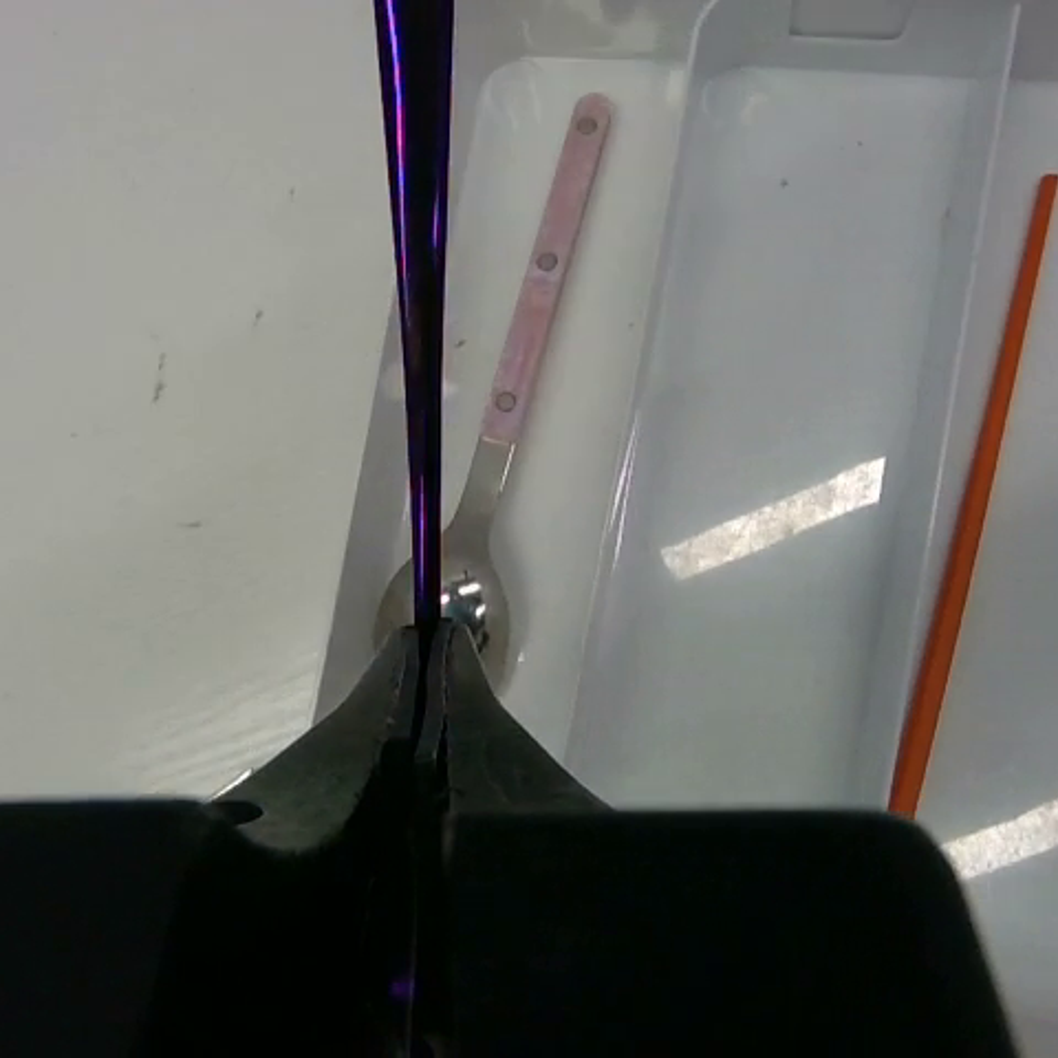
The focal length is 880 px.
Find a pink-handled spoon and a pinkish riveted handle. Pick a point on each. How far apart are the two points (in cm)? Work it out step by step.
Pink-handled spoon: at (470, 589), depth ~ 26.7 cm
Pinkish riveted handle: at (587, 131), depth ~ 28.1 cm
Gap in the image plane ~ 15.2 cm
Depth gap = 28.1 - 26.7 = 1.4 cm
Total distance = sqrt(gap in the image plane**2 + depth gap**2) = sqrt(15.2**2 + 1.4**2) = 15.3 cm
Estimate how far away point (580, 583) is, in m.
0.270
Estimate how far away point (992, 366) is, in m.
0.248
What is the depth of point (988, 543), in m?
0.244
